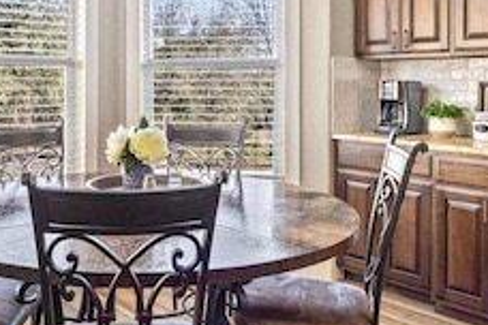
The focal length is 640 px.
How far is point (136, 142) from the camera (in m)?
2.455
